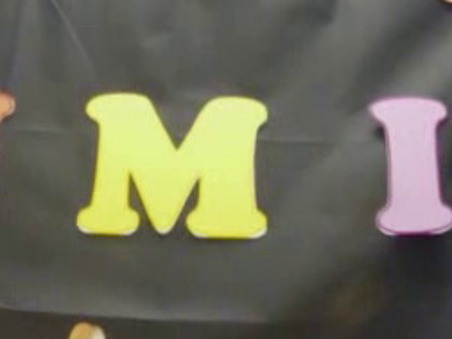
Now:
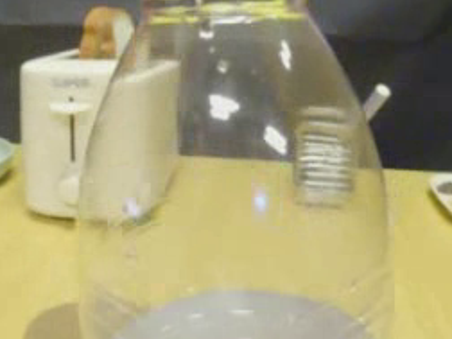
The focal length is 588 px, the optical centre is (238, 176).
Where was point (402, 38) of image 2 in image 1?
[323, 318]
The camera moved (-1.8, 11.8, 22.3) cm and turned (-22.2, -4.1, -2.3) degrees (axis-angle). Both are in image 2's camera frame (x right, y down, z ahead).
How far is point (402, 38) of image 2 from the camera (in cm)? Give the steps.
Match in image 1: (323, 318)
Lens distortion: too large to triangulate
Depth by eye ≈ 79.7 cm
